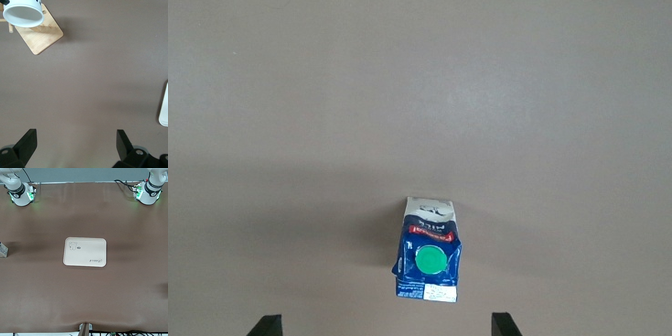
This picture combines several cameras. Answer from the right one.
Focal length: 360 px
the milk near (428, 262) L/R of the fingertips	right
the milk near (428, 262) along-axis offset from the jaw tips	22.9 cm
